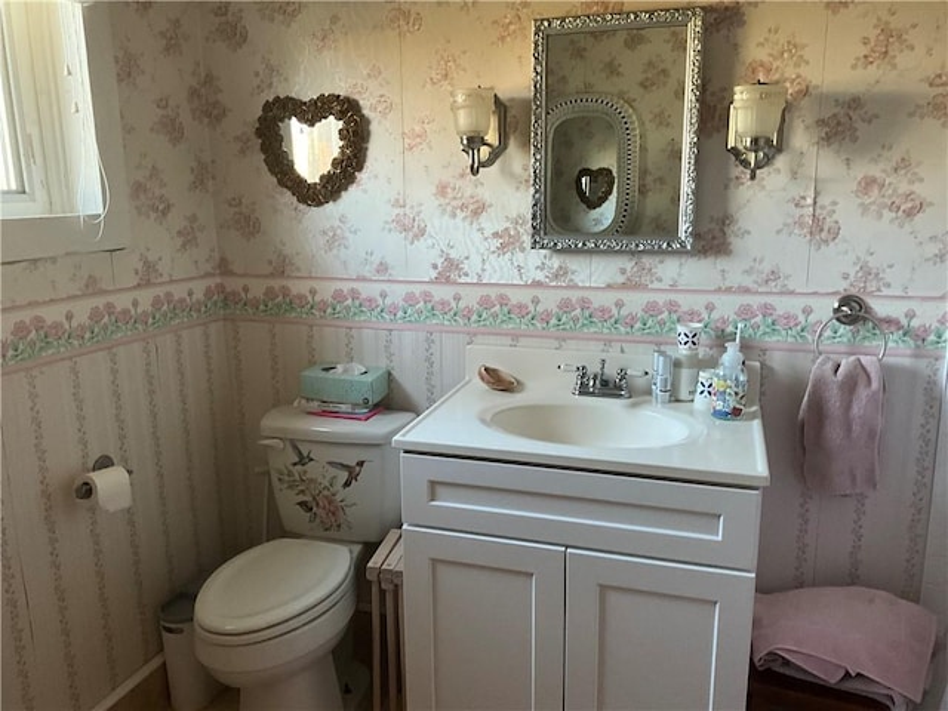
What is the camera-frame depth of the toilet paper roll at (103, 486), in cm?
172.3
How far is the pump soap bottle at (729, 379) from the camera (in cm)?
164.6
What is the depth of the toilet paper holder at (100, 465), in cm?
179.4
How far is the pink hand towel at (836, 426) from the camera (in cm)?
172.9
